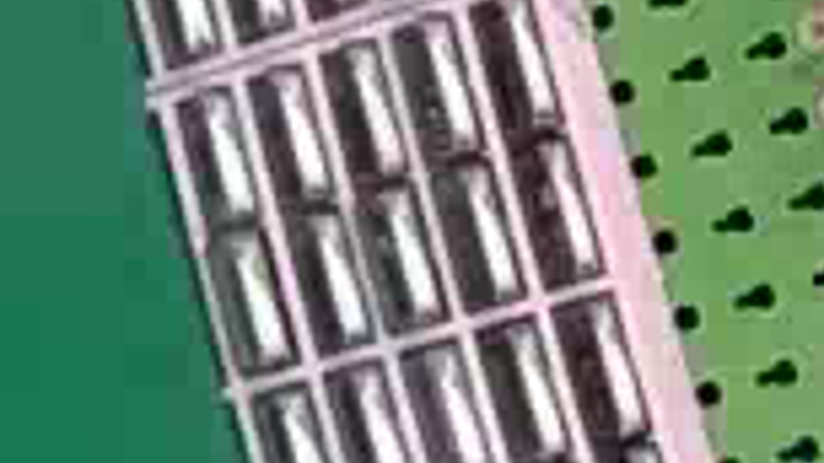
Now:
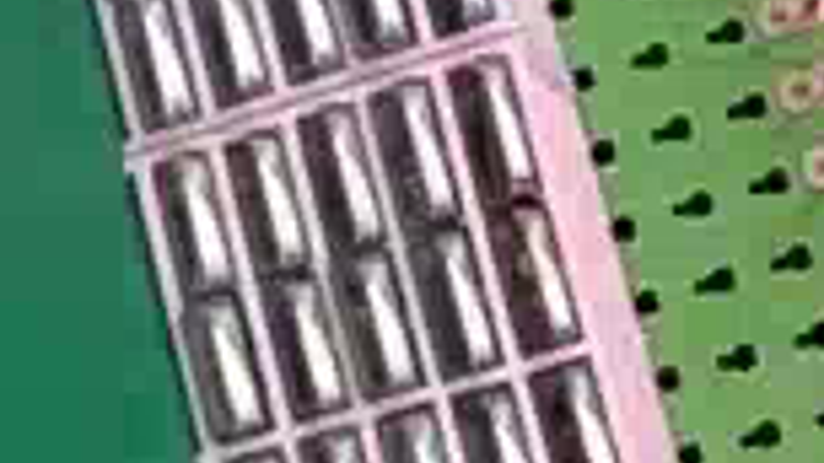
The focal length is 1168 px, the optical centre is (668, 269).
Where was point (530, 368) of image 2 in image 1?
[553, 301]
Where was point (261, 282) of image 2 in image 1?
[284, 213]
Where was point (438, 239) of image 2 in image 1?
[461, 170]
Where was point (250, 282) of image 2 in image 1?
[273, 213]
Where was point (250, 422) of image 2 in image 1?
[276, 356]
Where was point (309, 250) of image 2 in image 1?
[332, 182]
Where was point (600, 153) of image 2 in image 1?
[619, 92]
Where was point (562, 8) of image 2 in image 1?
out of view
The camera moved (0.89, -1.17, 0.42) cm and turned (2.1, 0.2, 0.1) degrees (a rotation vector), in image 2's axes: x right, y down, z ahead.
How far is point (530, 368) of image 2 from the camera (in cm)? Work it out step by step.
In image 1: (553, 301)
Lens distortion: small
Without the rotation = (553, 301) rotated by (-2.1, -0.2, -0.1) degrees = (549, 344)
Shift in y = 344 − 368 = -24 px
Pixels from centre = 344 − 269 = 75 px
Depth = (focal length × move down − pixels from centre × move ahead) ÷ shift = (1168 × (-1.17) − 75 × 0.42) ÷ (-24) = (-1366.56 − 31.5) ÷ (-24) = -1398.06 ÷ (-24) = 58.3 cm
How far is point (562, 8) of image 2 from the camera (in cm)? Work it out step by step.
In image 1: out of view, so can't triangulate
Depth by eye ≈ 75.2 cm
